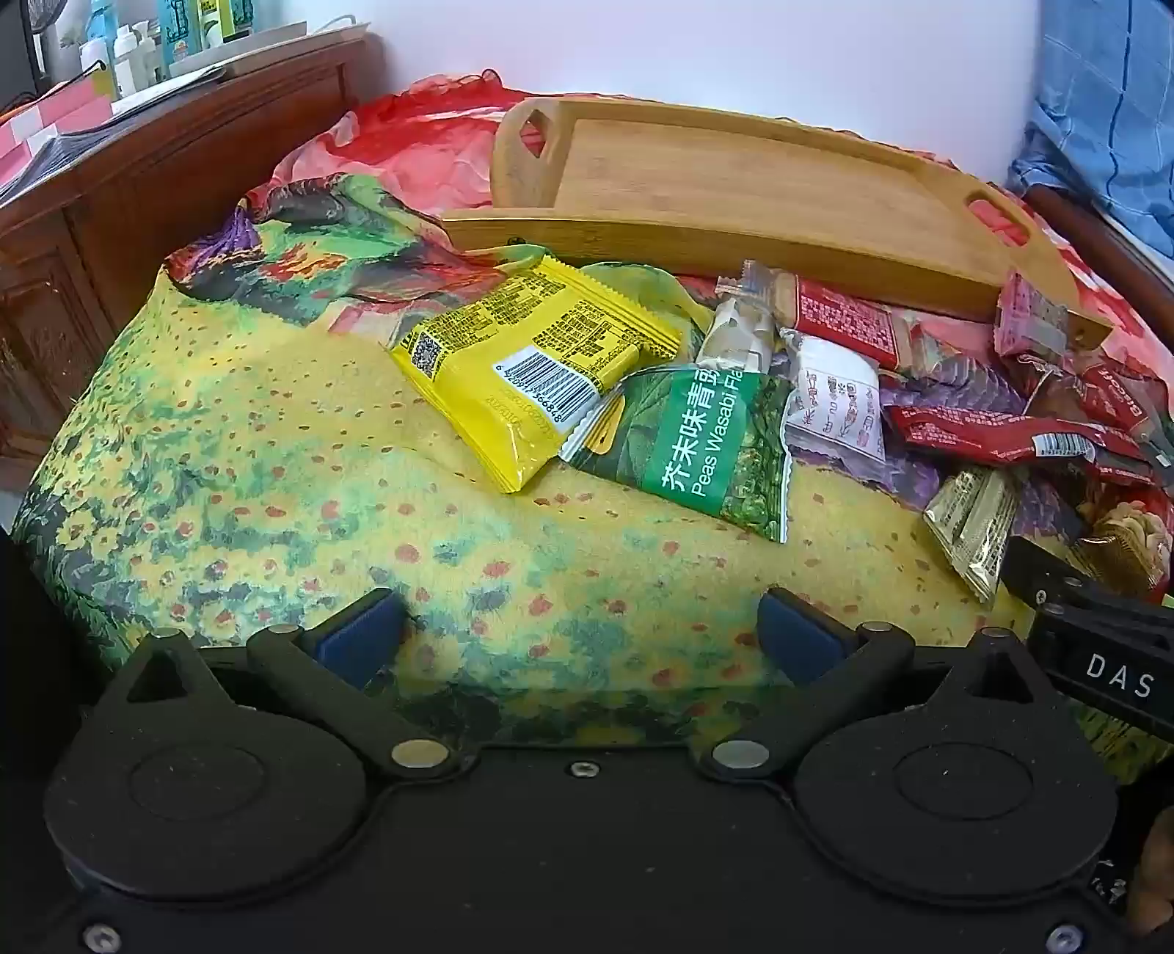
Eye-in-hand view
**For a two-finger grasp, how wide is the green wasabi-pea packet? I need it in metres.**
0.042m

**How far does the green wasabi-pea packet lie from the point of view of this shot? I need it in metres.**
0.154m

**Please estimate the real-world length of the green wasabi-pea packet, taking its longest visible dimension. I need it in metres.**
0.061m

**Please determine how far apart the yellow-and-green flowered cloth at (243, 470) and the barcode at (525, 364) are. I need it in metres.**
0.105m

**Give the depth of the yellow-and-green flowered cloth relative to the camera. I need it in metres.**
0.163m

